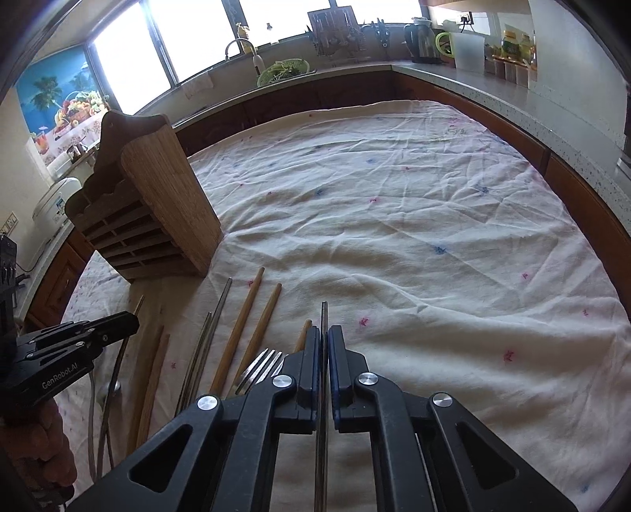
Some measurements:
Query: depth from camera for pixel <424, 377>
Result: Approx. 11.3cm.
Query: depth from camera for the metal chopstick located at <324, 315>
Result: Approx. 15.1cm.
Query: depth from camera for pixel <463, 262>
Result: Approx. 15.0cm.
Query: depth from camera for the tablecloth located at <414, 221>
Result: Approx. 18.5cm.
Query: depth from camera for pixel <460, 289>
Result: Approx. 13.9cm.
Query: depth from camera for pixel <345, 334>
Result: Approx. 14.3cm.
